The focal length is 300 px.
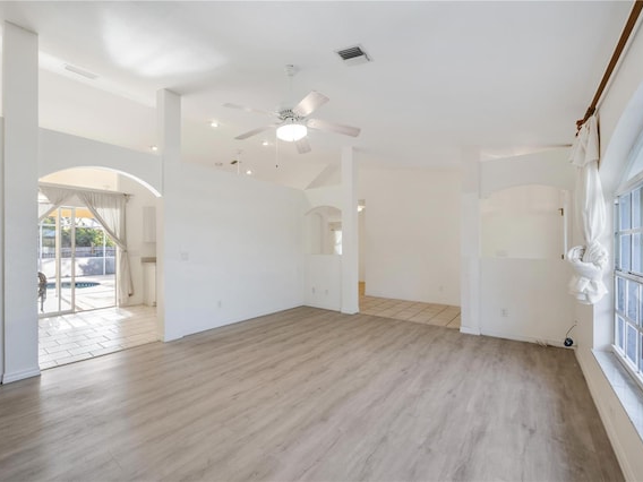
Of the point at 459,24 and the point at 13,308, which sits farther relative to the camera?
the point at 13,308

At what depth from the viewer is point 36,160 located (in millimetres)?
3091

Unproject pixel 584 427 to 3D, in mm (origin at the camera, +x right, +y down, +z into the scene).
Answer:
(2059, 1460, 2439)

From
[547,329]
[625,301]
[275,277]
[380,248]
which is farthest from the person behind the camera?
[380,248]

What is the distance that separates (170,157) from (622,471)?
18.0 feet

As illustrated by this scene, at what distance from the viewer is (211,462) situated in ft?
6.37

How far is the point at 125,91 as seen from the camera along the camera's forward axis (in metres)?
4.20

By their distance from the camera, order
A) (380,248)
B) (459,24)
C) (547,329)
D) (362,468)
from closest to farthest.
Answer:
(362,468) < (459,24) < (547,329) < (380,248)

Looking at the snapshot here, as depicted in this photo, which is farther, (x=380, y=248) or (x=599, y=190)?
(x=380, y=248)

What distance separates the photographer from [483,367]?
3.61 metres

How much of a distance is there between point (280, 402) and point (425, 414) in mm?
1259

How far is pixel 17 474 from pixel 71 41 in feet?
12.3

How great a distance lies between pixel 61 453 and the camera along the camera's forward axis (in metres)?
1.99

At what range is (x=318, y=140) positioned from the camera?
19.3ft

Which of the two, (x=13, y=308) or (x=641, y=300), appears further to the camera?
(x=13, y=308)

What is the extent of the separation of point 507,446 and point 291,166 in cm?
751

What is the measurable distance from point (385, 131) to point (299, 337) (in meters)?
3.53

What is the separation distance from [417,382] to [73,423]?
3.08 meters

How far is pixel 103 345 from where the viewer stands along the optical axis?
409cm

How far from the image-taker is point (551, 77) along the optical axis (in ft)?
9.95

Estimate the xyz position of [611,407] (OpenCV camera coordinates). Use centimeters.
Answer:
(218, 126, 235)

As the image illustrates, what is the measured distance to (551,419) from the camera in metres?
2.55

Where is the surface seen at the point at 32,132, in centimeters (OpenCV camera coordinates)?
(-305, -114, 306)
